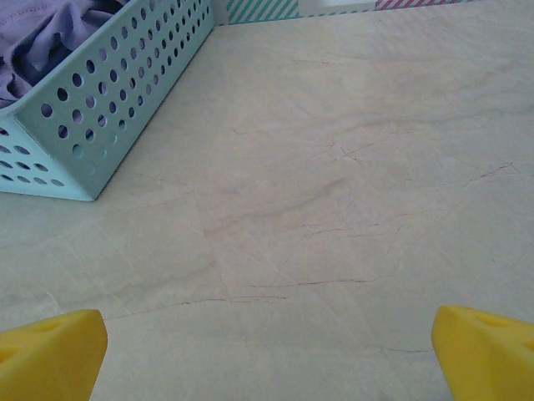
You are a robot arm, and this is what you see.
- Would the gripper have to move left or right to meet the basket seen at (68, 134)?
[a] left
[b] right
- [a] left
- what depth is the basket at
[a] 7 cm
[b] 4 cm
[c] 20 cm
[d] 12 cm
- [c] 20 cm
- According to the camera on the gripper, do we move up or down to point at the basket?
[a] up
[b] down
- [a] up
